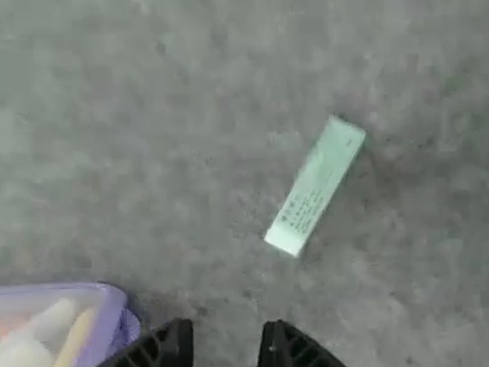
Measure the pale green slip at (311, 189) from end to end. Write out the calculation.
Physical size ≈ 6.9 cm
Edge pixels: (278, 249), (350, 123)
Apparent size = √((350 - 278)² + (249 - 123)²) = 145 px
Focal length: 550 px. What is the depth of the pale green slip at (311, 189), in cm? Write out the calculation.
Depth = focal length × physical size / apparent size = 550 × 6.9 / 145 = 26.2 cm
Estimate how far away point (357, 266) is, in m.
0.244
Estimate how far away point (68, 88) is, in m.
0.292
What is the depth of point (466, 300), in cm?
23.2
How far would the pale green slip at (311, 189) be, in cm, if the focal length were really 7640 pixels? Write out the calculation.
Depth = focal length × physical size / apparent size = 7640 × 6.9 / 145 = 363.6 cm
